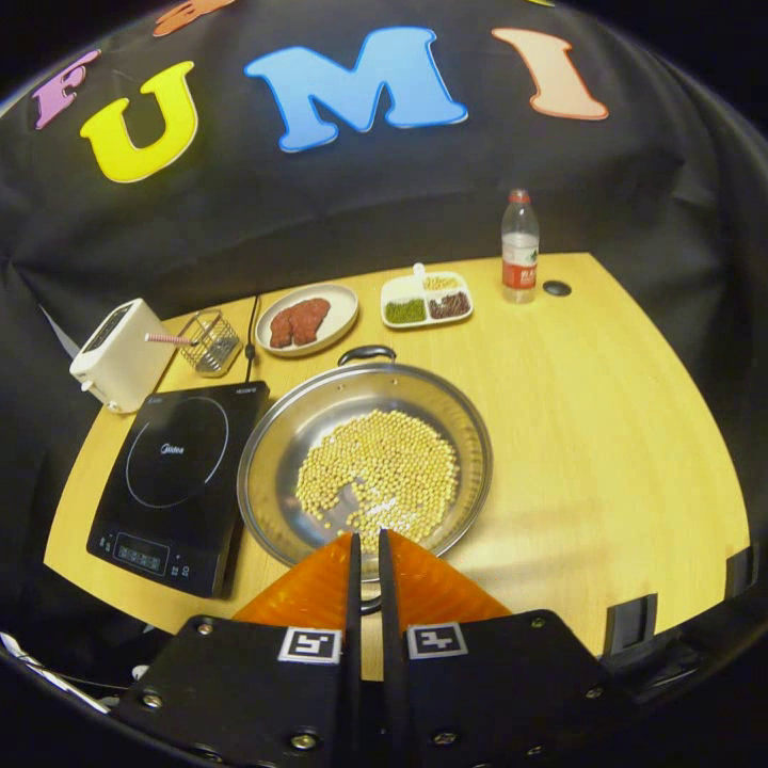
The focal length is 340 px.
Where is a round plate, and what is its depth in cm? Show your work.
Location: (337, 294)
Opposite edges: (253, 338), (358, 303)
Span in the image = sqrt((358 - 253)^2 + (338 - 303)^2) = 111 px
Real span: about 21.0 cm
Depth = focal length * real span / span in the image = 340 * 21.0 / 111 = 64.3 cm
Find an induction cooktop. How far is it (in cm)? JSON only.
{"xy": [166, 518], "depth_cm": 34.5}
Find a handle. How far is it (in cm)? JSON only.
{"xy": [370, 350], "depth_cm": 50.8}
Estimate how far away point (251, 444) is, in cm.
37.3
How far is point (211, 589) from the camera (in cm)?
27.5
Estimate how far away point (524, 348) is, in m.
0.47
